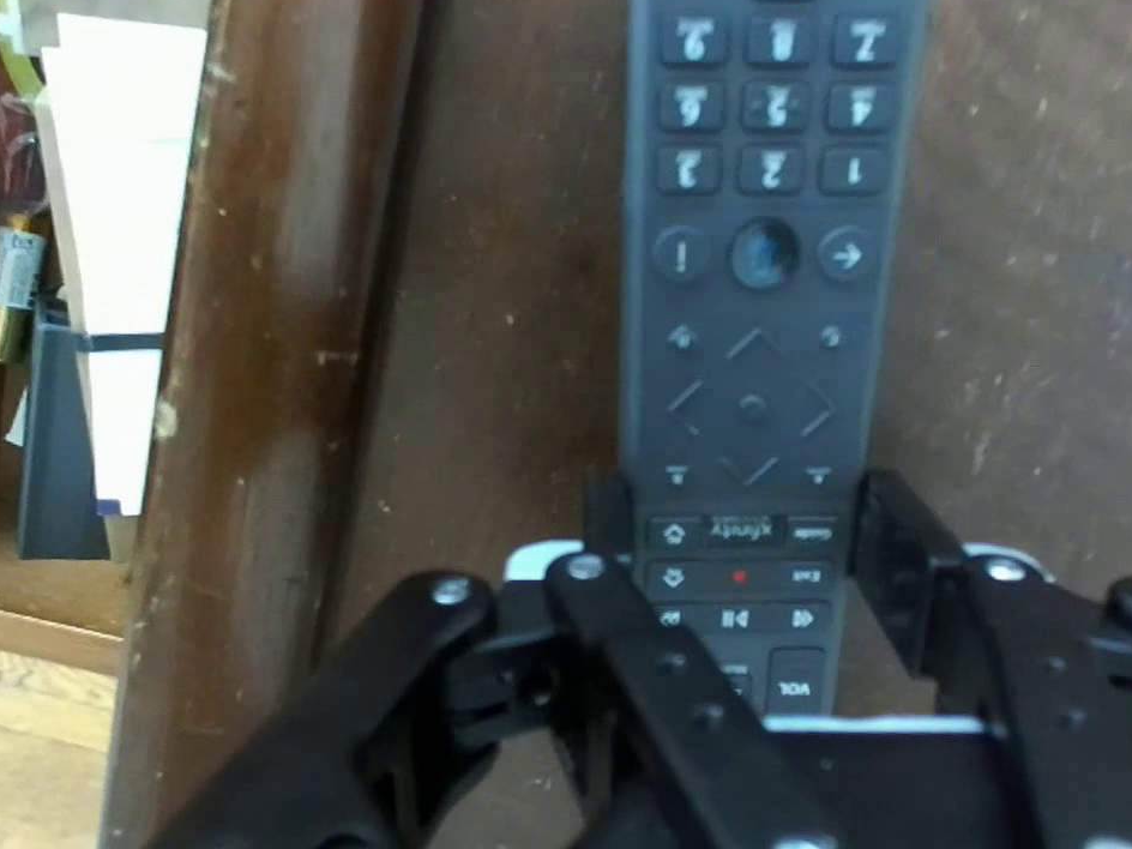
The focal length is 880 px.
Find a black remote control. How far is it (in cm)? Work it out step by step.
Position in the image: (758, 296)
Opposite edges: (623, 343), (879, 351)
Size in the image = sqrt((879 - 623)^2 + (351 - 343)^2) = 256 px
Physical size: about 4.5 cm
Distance = focal length * physical size / size in the image = 880 * 4.5 / 256 = 15.5 cm
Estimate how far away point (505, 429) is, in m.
0.188
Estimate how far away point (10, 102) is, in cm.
26.6
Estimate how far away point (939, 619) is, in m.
0.130
